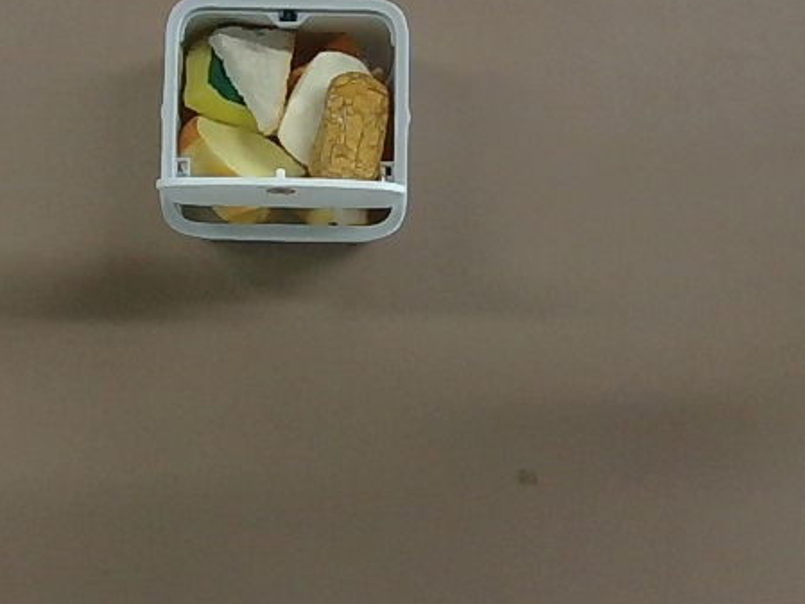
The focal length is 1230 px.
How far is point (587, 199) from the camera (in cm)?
88.2
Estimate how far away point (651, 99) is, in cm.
88.9
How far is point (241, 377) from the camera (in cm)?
85.7
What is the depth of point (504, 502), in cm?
84.9
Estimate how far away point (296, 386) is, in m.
0.858
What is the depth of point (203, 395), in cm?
85.3
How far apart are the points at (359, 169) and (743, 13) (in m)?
0.336
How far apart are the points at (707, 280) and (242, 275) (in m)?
0.329
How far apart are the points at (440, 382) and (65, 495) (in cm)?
27.1
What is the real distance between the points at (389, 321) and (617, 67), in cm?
24.8
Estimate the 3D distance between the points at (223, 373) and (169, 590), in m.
0.151
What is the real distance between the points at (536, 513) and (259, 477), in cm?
19.4
